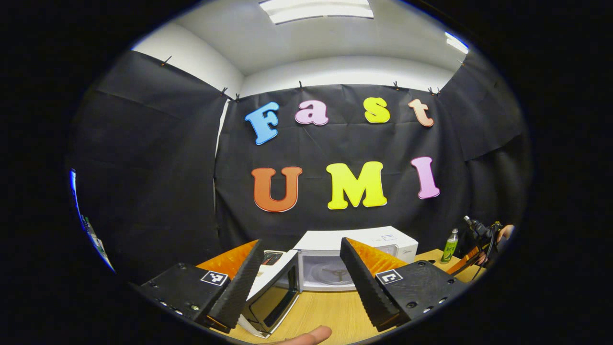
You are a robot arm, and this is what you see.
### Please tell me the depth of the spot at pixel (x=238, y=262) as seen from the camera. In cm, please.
Around 9.2 cm.

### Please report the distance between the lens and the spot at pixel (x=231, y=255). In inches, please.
It's roughly 4.0 in from the lens.

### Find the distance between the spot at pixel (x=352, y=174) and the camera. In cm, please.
Approximately 83.1 cm.

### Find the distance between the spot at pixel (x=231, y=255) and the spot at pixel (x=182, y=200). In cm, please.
Looks like 82.8 cm.

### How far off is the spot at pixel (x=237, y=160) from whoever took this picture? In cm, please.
About 91.1 cm from the camera.

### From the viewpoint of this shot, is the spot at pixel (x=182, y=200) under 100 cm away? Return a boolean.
True

